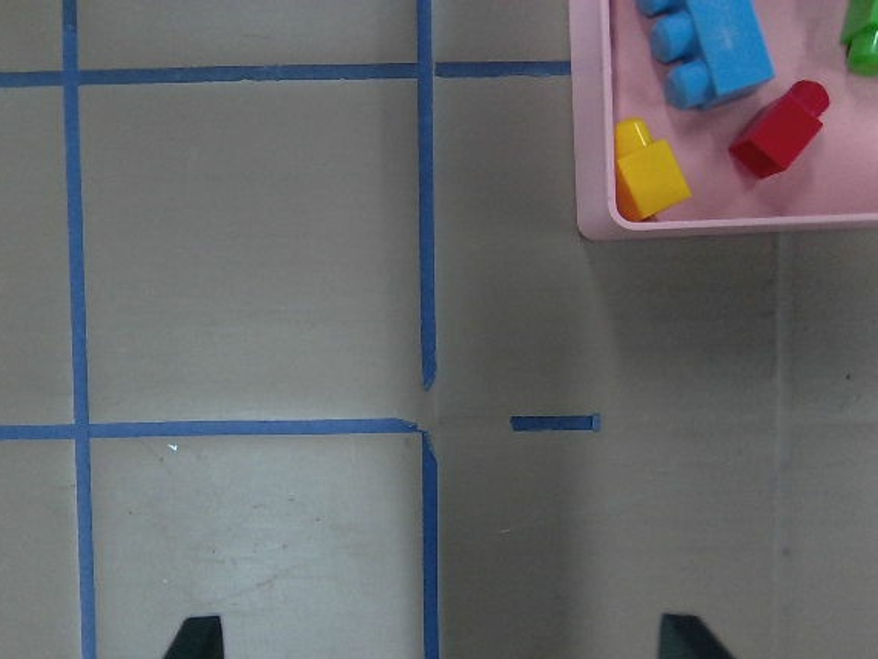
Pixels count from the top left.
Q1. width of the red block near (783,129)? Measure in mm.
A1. My estimate is 36 mm.

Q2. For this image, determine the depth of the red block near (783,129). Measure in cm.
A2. That's 44 cm.

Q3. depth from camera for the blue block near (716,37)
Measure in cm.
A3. 44 cm or so.

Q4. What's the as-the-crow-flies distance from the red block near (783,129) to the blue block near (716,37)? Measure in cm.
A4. It's about 7 cm.

